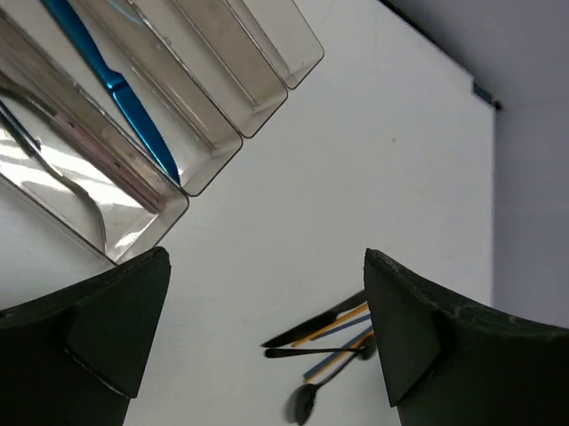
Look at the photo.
- Estimate the true distance between the spot at pixel (x=483, y=203) and the spot at pixel (x=286, y=67).
- 0.560 meters.
- Depth reading at the spot at pixel (x=367, y=92)?
- 0.529 meters.
- Give the depth of the spot at pixel (x=93, y=207) relative to the camera.
- 0.303 meters.
- Tell me the distance from the camera to the spot at pixel (x=84, y=251).
- 0.298 meters.
- Which has the larger distance to the camera, the spot at pixel (x=77, y=29) or the spot at pixel (x=249, y=295)?
- The spot at pixel (x=249, y=295).
- depth check: the spot at pixel (x=483, y=203) beyond the spot at pixel (x=286, y=67)?
- Yes.
